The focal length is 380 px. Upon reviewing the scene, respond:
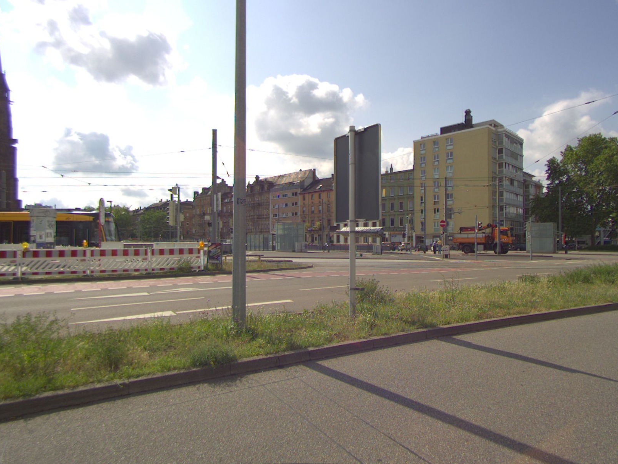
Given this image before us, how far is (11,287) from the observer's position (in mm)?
10919

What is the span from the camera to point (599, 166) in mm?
61611

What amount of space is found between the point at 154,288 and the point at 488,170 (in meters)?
74.7

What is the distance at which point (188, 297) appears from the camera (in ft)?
31.7

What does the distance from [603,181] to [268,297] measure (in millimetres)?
71890

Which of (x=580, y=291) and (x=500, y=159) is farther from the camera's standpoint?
(x=500, y=159)

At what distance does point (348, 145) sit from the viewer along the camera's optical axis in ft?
22.3

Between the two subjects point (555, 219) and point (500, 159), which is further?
point (500, 159)

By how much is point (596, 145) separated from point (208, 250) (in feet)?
245

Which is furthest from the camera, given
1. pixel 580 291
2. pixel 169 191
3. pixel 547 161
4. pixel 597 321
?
pixel 547 161

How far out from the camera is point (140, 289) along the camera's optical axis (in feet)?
35.8

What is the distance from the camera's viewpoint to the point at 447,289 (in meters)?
10.0

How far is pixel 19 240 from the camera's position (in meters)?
20.0

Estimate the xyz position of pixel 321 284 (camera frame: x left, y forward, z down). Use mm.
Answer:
(-389, 12139, 1607)

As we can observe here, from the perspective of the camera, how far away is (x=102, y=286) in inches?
445

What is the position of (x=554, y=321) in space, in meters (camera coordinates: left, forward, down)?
(-4.26, 6.64, 1.49)

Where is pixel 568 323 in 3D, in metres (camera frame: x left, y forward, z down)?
(-4.45, 6.57, 1.51)

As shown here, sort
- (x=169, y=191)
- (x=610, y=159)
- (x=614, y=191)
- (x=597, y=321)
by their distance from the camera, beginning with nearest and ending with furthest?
(x=597, y=321), (x=169, y=191), (x=610, y=159), (x=614, y=191)

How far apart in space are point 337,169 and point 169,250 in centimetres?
1080

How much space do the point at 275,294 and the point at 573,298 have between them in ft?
22.3

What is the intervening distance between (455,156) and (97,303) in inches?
3058

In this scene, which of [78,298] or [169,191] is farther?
[169,191]

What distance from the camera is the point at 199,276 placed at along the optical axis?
545 inches
